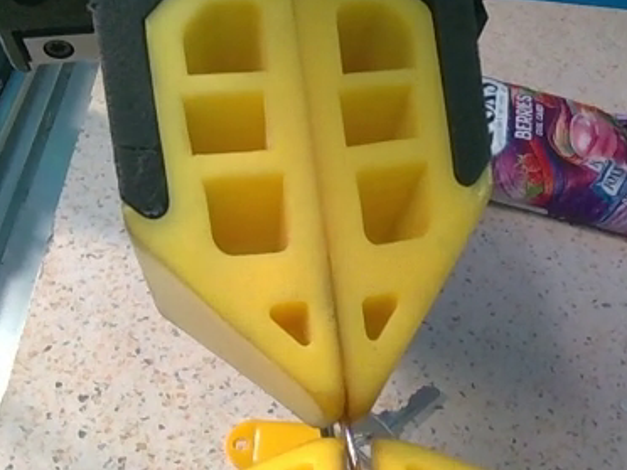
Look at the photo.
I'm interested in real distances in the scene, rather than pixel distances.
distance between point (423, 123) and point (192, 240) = 3.5 cm
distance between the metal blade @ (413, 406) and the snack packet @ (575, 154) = 20.4 cm
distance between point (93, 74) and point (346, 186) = 42.1 cm
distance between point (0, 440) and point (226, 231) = 21.8 cm
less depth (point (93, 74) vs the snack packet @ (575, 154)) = the snack packet @ (575, 154)
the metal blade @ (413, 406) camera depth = 29.6 cm
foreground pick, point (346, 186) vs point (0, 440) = point (346, 186)
